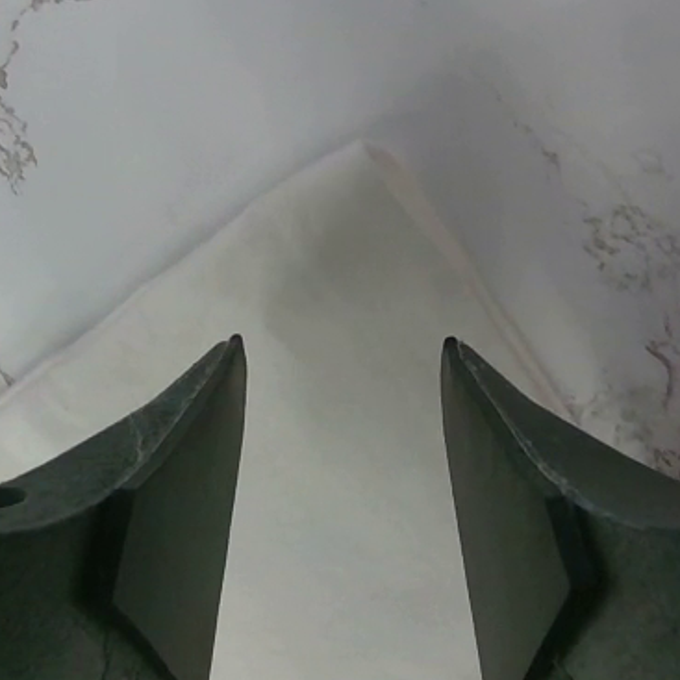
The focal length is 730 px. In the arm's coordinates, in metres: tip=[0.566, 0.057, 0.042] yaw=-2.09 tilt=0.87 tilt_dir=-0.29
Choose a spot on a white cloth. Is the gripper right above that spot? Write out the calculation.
White cloth: pixel (343, 286)
Going straight down, the gripper lands at: (367, 346)
Gap right in the picture ~ -0.005 m
Gap up in the picture ~ 0.015 m
Picture right, in the arm's axes = (cos(yaw), sin(yaw)) = (cos(-2.09), sin(-2.09)) = (-0.496, -0.868)
Picture up, in the arm's axes = (-sin(yaw), cos(yaw)) = (0.868, -0.496)
Move = gap right * picture right + gap up * picture up = -0.005 * (-0.496, -0.868) + 0.015 * (0.868, -0.496) = (0.015, -0.003) m
Goal = tip + move = (0.566, 0.057) + (0.015, -0.003) = (0.581, 0.054) m
Length of the move = sqrt(0.015**2 + (-0.003)**2) = 0.015 m
Lined up (within 0.02 m)? 0.015 < 0.02, so yes
